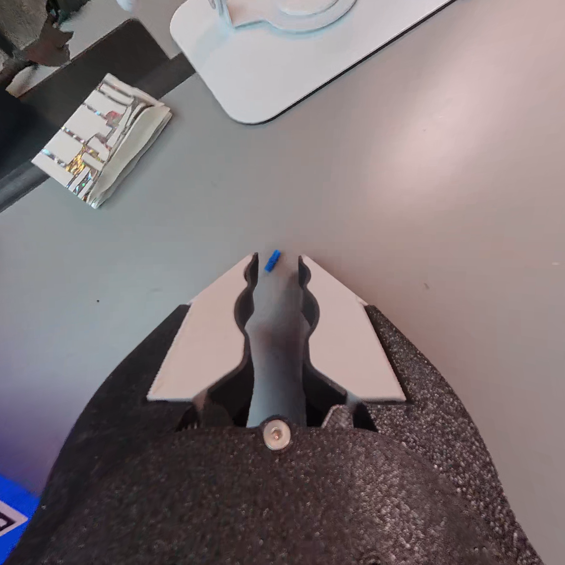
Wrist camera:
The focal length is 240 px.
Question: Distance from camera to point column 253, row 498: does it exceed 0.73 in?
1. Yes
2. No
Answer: 1

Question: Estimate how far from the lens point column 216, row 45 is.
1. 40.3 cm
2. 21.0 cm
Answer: 2

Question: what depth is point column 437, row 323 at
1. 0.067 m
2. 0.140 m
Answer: 2

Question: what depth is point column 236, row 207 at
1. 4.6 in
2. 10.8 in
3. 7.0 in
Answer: 3

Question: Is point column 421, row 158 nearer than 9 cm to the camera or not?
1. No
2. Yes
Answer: 1

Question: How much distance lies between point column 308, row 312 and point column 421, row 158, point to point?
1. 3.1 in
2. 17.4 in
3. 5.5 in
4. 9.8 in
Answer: 3

